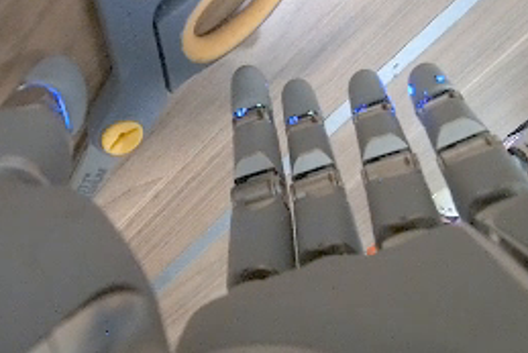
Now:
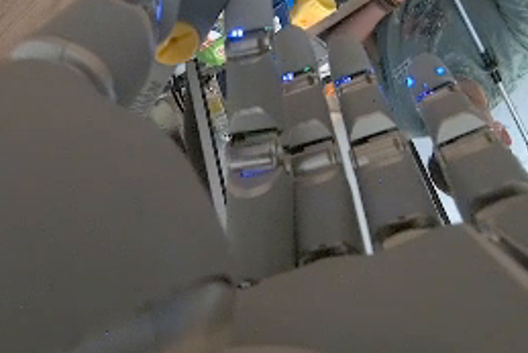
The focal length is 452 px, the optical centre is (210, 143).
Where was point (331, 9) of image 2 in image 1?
hidden
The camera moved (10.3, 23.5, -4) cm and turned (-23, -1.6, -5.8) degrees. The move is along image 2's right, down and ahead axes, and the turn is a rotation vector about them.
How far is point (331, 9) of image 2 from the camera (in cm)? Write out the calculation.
Match in image 1: hidden, so can't triangulate
Estimated depth ≈ 100.7 cm
